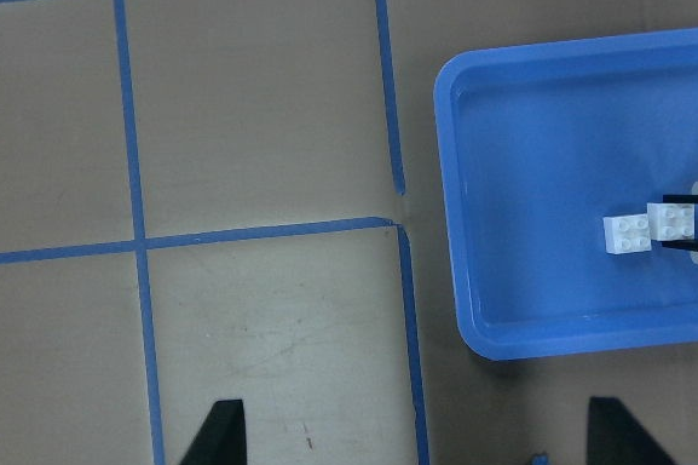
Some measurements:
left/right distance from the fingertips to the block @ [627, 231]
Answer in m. 0.205 meters to the right
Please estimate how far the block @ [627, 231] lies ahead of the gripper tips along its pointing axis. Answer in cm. 33.3 centimeters
